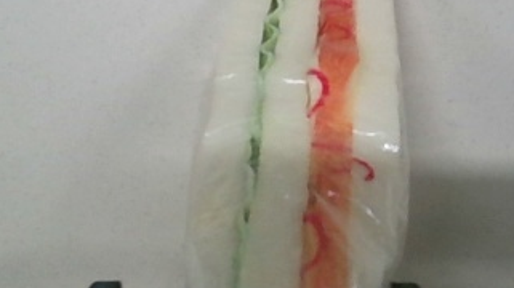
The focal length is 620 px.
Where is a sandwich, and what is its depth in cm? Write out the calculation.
Pixel: (298, 212)
Edges: (187, 209), (405, 229)
Size in the image = sqrt((405 - 187)^2 + (229 - 209)^2) = 219 px
Physical size: about 5.1 cm
Distance = focal length * physical size / size in the image = 620 * 5.1 / 219 = 14.4 cm
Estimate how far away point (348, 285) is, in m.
0.13
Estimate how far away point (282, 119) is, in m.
0.15
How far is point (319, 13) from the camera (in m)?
0.18
